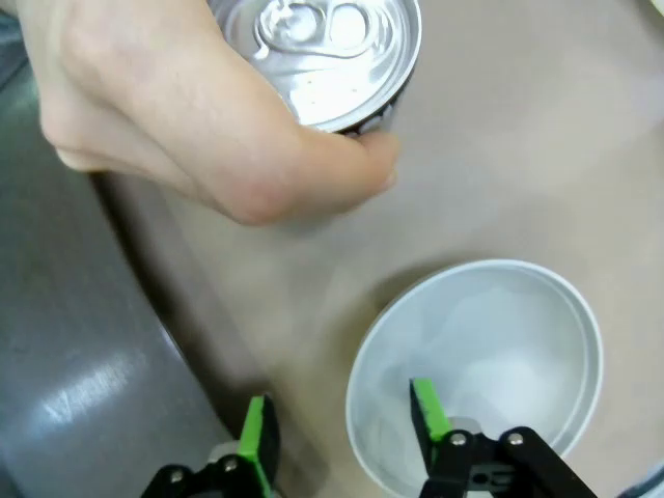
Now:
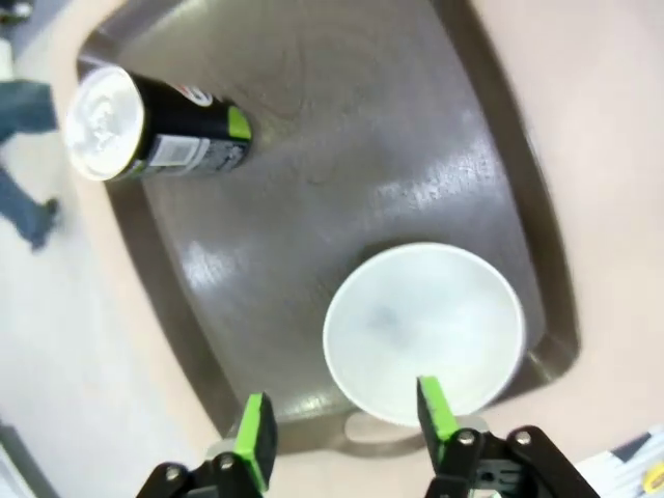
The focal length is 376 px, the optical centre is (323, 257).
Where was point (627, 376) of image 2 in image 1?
out of view
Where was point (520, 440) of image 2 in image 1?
on the gripper
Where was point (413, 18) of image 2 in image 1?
[24, 142]
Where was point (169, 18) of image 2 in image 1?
out of view
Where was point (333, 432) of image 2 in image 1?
out of view
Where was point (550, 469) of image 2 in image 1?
on the gripper
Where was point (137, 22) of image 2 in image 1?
out of view
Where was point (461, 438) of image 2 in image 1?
on the gripper
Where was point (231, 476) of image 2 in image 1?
on the gripper
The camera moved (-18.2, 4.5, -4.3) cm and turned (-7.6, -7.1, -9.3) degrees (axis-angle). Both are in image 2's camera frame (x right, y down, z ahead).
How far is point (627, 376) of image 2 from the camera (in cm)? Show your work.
Match in image 1: out of view, so can't triangulate
Estimated depth: about 24.5 cm
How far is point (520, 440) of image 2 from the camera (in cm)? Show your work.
Match in image 1: it moves with the camera, so can't triangulate
Estimated depth: about 8.7 cm
